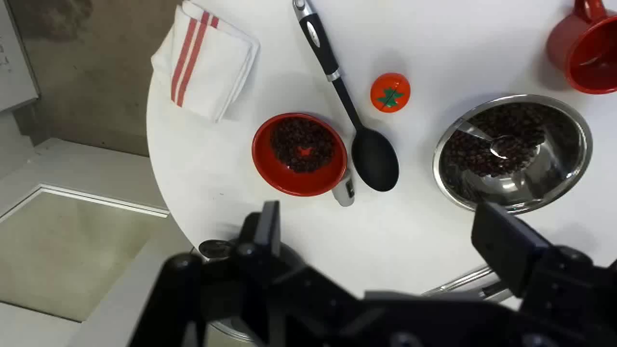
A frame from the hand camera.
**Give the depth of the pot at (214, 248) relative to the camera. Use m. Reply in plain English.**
Approximately 0.787 m.

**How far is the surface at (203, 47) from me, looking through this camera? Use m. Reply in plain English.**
Roughly 0.538 m from the viewpoint.

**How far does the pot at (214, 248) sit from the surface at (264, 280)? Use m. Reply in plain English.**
It's about 0.728 m.

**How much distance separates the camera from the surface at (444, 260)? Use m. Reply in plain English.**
It's roughly 0.725 m from the lens.

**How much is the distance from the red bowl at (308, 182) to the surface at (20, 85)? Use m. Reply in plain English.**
Looks like 1.651 m.

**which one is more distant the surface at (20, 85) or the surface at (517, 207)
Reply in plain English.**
The surface at (20, 85) is more distant.

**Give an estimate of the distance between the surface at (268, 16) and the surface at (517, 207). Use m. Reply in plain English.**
Straight line: 0.493 m.

